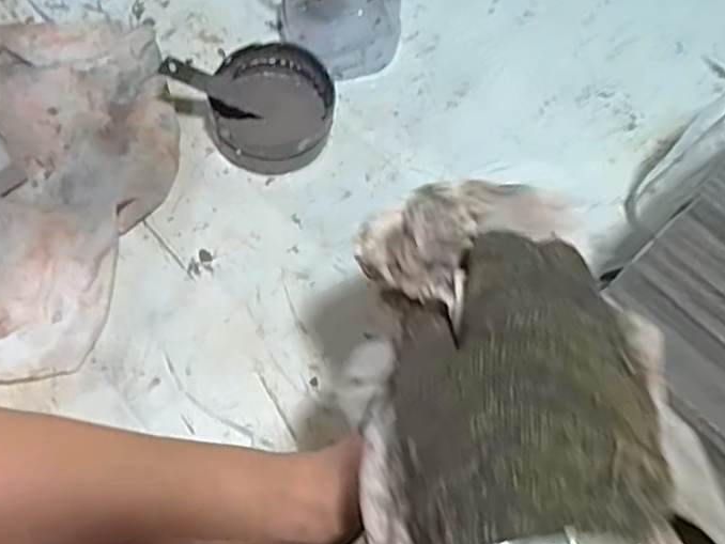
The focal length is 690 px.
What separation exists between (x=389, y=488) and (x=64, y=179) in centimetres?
33.0

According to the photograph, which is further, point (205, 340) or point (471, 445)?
point (205, 340)

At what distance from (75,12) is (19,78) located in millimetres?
96

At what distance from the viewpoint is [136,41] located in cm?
51.9

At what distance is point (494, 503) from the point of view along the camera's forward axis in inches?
8.25

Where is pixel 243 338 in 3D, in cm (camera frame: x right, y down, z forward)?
(-7.9, 4.3, 45.3)

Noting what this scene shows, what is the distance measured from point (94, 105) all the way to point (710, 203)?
0.41 meters

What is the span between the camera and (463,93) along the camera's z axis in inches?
22.17

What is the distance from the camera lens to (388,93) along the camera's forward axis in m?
0.56

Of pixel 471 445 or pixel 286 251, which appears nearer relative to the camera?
pixel 471 445

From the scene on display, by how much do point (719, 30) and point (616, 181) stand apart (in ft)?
0.67

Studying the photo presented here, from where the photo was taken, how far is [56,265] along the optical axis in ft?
1.45

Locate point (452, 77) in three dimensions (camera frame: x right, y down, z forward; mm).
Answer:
(74, -161, 568)

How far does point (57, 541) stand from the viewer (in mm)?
293

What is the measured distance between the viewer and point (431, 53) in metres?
0.58

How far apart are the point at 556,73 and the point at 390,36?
14.4cm

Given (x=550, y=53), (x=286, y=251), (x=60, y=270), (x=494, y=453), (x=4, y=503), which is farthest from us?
(x=550, y=53)

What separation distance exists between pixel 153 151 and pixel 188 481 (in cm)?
26.4

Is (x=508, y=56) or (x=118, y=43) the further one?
(x=508, y=56)

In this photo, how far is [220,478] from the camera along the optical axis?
1.011 ft

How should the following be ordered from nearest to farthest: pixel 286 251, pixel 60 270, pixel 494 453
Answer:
pixel 494 453 → pixel 60 270 → pixel 286 251

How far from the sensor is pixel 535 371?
0.22m

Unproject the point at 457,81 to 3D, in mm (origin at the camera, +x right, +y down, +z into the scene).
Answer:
(77, -157, 566)
